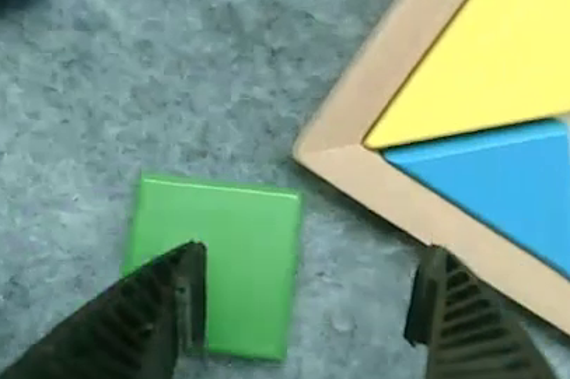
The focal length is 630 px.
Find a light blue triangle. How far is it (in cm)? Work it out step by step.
Location: (504, 186)
Edge pixels: (482, 222), (548, 121)
Apparent size = sqrt((548 - 482)**2 + (222 - 121)**2) = 121 px
True size ~ 2.5 cm
Distance = focal length * true size / apparent size = 630 * 2.5 / 121 = 13.0 cm
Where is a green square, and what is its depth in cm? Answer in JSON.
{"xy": [219, 255], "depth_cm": 14.0}
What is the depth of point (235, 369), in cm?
15.4
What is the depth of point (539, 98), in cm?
12.6
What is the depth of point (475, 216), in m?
0.13
